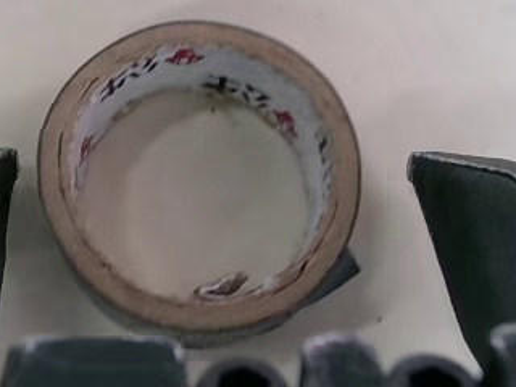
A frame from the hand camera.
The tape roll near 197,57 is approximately 4.8 centimeters in width.
